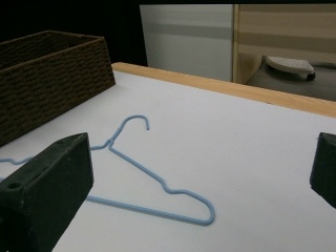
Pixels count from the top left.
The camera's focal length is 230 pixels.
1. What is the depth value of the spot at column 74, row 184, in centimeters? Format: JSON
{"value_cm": 7.6}
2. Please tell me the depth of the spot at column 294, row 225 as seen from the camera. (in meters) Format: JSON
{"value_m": 0.237}
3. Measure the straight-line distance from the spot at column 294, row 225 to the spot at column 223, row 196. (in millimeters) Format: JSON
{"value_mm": 83}
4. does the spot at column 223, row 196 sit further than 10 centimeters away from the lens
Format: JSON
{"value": true}
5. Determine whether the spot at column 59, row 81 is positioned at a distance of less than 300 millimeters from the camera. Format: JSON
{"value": false}
